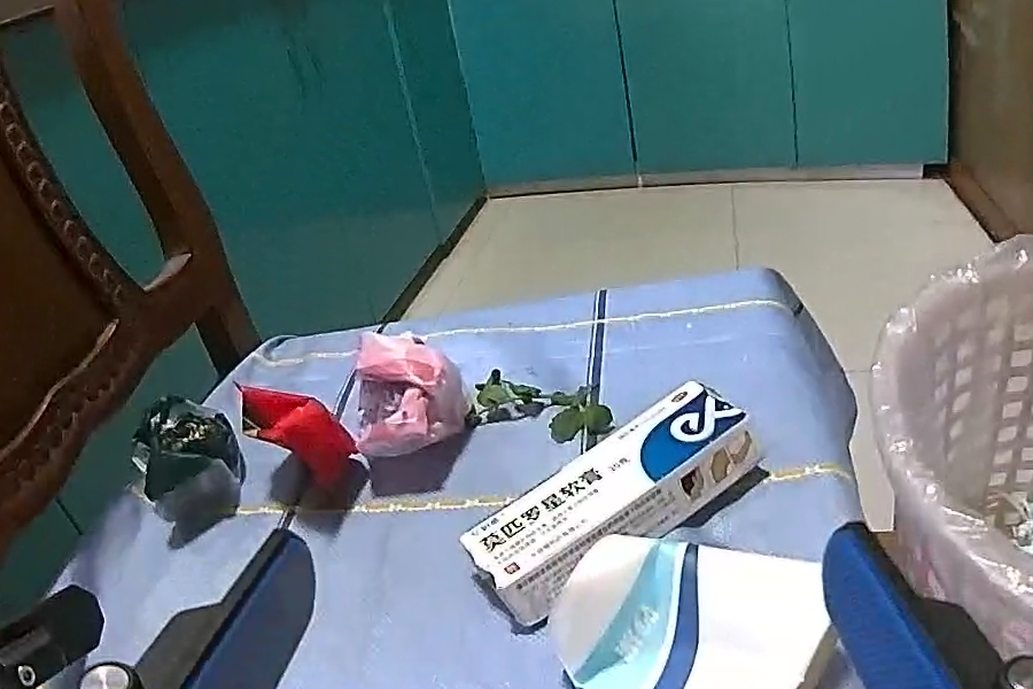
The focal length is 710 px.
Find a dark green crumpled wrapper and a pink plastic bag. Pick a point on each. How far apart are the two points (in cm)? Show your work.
Dark green crumpled wrapper: pixel (186, 451), depth ≈ 34.9 cm
Pink plastic bag: pixel (408, 392), depth ≈ 35.5 cm
Gap in the image plane ≈ 13.6 cm
Depth gap = 35.5 − 34.9 = 0.6 cm
Total distance = √(gap in the image plane² + depth gap²) = √(13.6² + 0.6²) = 13.6 cm
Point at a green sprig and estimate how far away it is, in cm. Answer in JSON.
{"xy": [581, 416], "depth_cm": 37.0}
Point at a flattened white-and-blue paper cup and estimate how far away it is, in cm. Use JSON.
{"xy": [700, 662], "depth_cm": 20.8}
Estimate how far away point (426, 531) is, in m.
0.329
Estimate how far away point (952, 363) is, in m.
0.346
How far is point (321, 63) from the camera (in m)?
1.106
